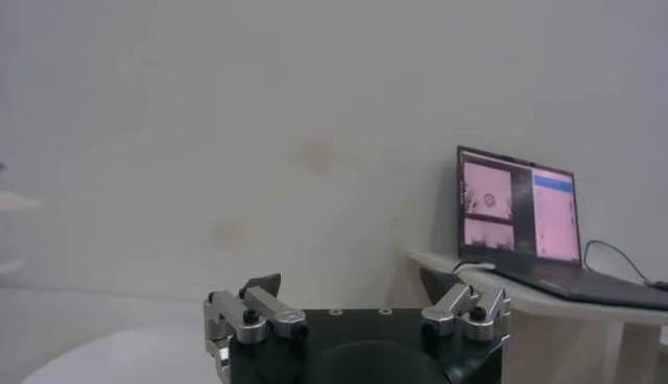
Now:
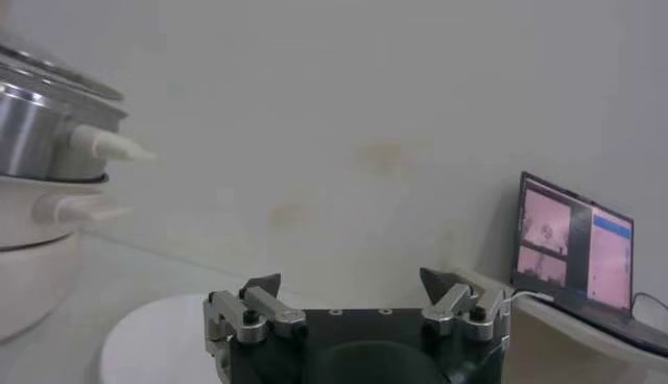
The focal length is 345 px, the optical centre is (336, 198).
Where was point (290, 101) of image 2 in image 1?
[210, 116]
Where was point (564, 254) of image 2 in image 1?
[509, 218]
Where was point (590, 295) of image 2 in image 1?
[539, 254]
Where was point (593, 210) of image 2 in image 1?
[533, 171]
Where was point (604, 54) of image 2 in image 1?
[519, 18]
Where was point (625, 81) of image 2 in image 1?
[544, 41]
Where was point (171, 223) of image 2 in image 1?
[109, 260]
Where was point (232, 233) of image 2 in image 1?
[174, 258]
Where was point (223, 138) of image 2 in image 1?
[148, 165]
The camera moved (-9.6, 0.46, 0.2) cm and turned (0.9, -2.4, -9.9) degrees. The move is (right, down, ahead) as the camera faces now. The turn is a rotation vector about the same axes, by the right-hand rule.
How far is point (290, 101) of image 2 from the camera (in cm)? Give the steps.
Match in image 1: (210, 116)
Lens distortion: small
With the camera's turn undone = (210, 116) rotated by (-0.9, 2.4, 9.9) degrees = (242, 104)
Disparity in x = 242 - 290 = -48 px
Pixels from centre = 242 - 336 = -94 px
Depth = (focal length * move right - pixels from centre * move ahead) / disparity = (345 * (-9.6) - (-94) * 0.2) / (-48) = (-3312 - (-18.8)) / (-48) = -3293.2 / (-48) = 68.6 cm
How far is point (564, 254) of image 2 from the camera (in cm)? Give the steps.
Match in image 1: (509, 218)
Lens distortion: small
With the camera's turn undone = (509, 218) rotated by (-0.9, 2.4, 9.9) degrees = (521, 255)
Disparity in x = 521 - 564 = -43 px
Pixels from centre = 521 - 336 = 185 px
Depth = (focal length * move right - pixels from centre * move ahead) / disparity = (345 * (-9.6) - 185 * 0.2) / (-43) = (-3312 - 37) / (-43) = -3349 / (-43) = 77.9 cm
